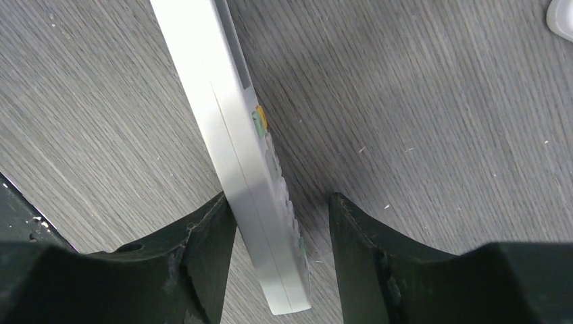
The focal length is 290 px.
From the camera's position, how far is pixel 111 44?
13.1 cm

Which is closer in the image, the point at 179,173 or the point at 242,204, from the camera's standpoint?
the point at 242,204

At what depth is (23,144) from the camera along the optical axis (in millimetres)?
151

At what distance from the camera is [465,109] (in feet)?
0.436

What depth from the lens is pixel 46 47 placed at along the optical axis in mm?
133

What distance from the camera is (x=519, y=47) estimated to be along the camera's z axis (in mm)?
123

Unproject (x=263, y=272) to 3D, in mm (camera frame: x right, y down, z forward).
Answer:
(-11, 49, 129)

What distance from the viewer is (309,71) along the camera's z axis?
13.1 cm

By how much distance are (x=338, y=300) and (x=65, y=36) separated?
0.198 metres

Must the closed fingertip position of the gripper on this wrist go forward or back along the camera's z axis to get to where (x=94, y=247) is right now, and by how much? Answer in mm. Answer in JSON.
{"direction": "forward", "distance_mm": 23}

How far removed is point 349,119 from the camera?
0.451ft

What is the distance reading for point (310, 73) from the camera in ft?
0.430

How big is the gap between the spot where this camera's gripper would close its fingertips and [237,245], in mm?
43

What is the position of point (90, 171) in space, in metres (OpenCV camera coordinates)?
(-0.105, 0.005, 0.155)

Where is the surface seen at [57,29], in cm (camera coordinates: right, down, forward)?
(-10.4, -6.0, 13.0)

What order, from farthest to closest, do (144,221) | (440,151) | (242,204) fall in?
1. (144,221)
2. (440,151)
3. (242,204)

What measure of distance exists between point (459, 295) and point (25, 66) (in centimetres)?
18.8

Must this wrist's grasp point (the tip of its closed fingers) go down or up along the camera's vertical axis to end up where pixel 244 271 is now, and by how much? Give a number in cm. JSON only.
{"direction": "down", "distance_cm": 4.7}

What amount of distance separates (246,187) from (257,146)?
17 millimetres

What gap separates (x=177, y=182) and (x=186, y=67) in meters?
0.074

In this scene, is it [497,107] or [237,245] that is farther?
[237,245]

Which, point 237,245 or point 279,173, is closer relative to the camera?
point 279,173

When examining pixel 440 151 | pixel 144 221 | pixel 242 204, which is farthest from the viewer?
pixel 144 221

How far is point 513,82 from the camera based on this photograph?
127mm

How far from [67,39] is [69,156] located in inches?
2.30

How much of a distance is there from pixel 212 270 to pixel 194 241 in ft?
0.076

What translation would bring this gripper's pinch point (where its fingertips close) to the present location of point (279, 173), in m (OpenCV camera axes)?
(-0.001, -0.012, -0.018)
